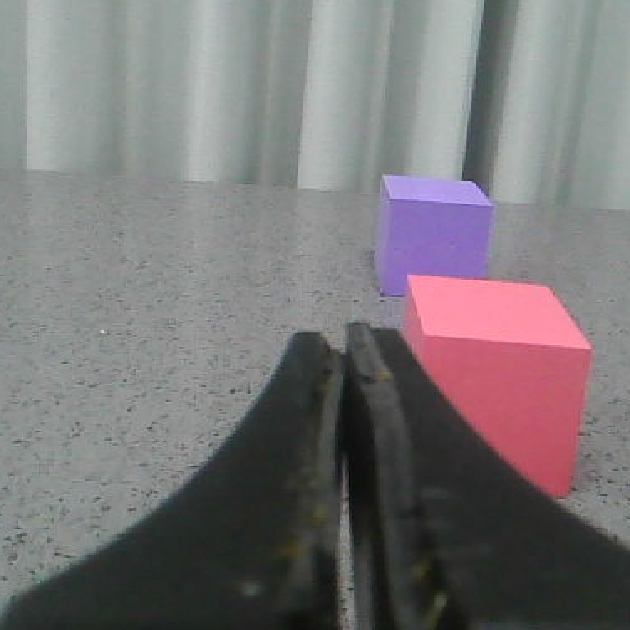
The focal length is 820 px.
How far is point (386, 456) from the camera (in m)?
0.085
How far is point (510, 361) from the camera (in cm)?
29.1
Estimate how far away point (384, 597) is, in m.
0.079
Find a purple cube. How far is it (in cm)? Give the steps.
Pixel: (434, 222)
Edge pixels: (377, 234), (489, 241)
Size in the image = √((489 - 377)² + (241 - 234)²) = 112 px
Physical size ≈ 6.6 cm
Distance = focal length · physical size / size in the image = 820 · 6.6 / 112 = 48.3 cm
